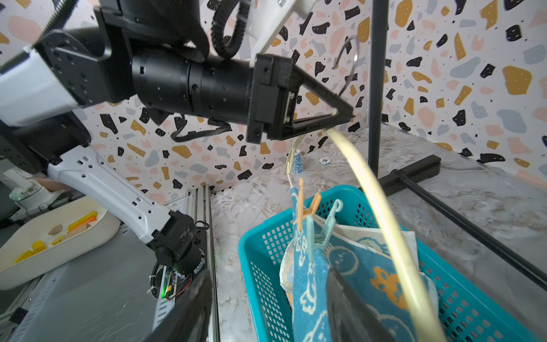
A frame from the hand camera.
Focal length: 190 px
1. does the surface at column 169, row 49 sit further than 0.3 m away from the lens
No
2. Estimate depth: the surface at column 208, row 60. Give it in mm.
169 mm
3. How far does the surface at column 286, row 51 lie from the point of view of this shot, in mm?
617 mm
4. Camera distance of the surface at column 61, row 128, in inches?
12.3 in
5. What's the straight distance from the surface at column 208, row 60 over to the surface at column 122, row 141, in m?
0.591 m
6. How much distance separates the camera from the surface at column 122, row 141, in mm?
598 mm
